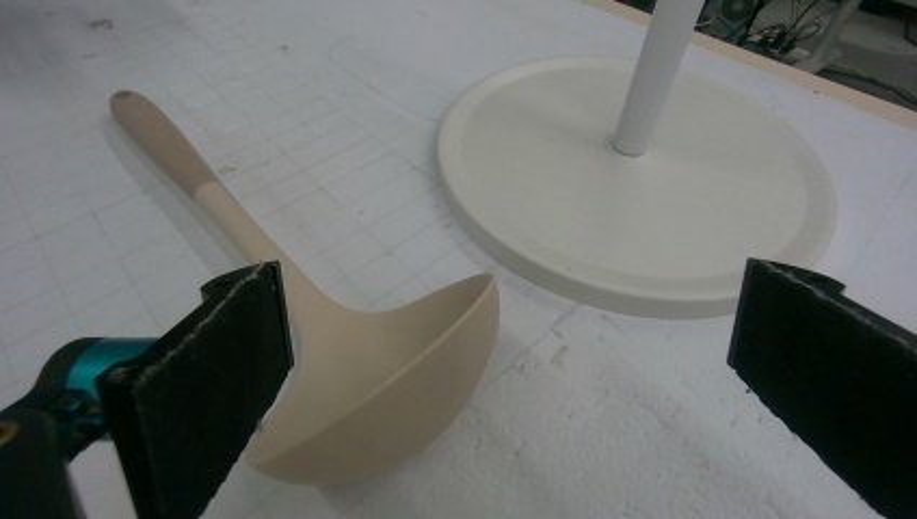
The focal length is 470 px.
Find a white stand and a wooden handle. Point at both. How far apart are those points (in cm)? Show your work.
White stand: pixel (632, 232), depth ≈ 21.6 cm
Wooden handle: pixel (141, 117), depth ≈ 26.0 cm
Gap across the image ≈ 26.5 cm
Depth gap = 26.0 - 21.6 = 4.4 cm
Distance = √(gap across the image² + depth gap²) = √(26.5² + 4.4²) = 26.9 cm
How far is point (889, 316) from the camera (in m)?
0.199
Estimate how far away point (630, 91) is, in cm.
23.6
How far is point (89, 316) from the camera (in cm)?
19.2
